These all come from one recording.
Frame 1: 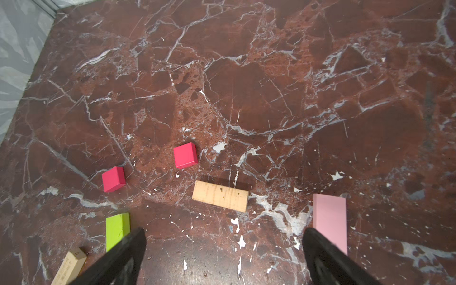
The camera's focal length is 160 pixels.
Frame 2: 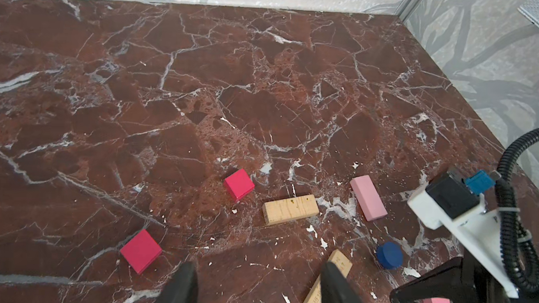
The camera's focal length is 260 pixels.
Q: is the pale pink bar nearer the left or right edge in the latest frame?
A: Right
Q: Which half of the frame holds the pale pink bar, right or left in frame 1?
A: Right
